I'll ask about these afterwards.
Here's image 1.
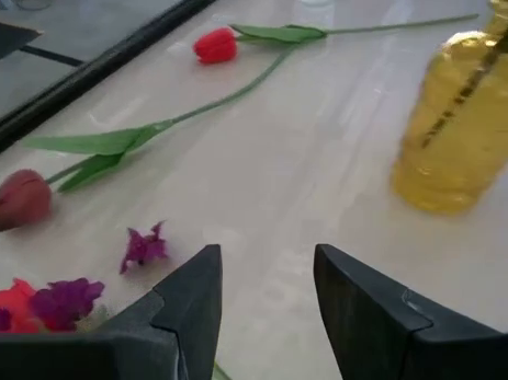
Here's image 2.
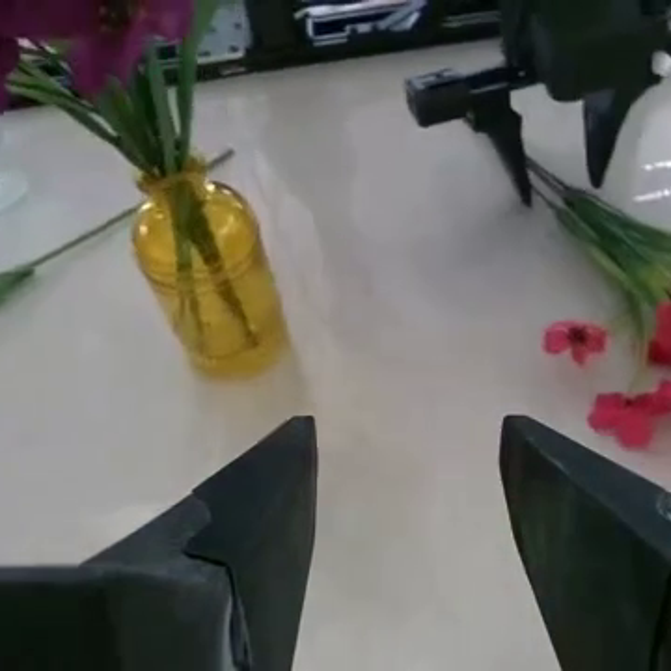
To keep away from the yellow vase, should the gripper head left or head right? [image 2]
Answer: right
